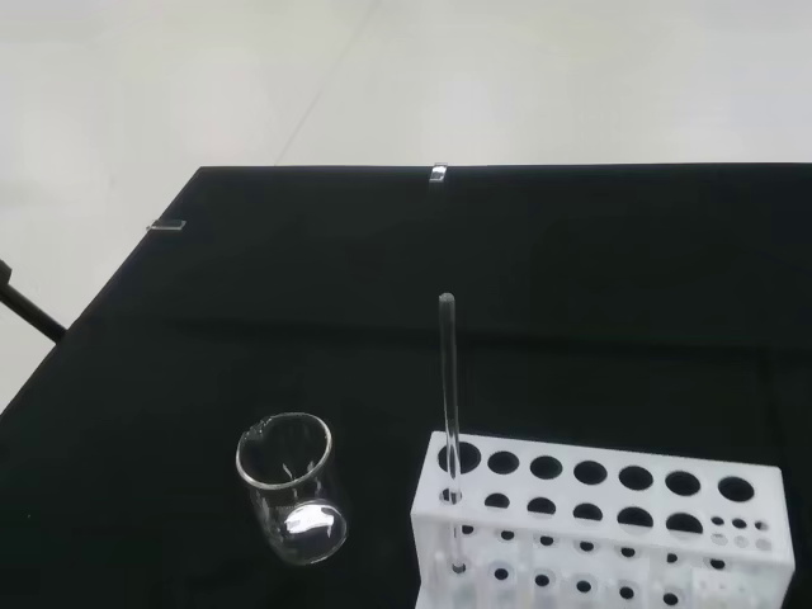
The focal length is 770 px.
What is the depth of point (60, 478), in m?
0.672
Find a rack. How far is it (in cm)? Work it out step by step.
Location: (609, 520)
Endpoints: (411, 520), (787, 520)
Size in pixels = 787 − 411 = 376 px
Physical size ≈ 22.8 cm
Depth = focal length × physical size ÷ size in pixels = 770 × 22.8 ÷ 376 = 46.7 cm
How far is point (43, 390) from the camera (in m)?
0.764
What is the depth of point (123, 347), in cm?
80.3
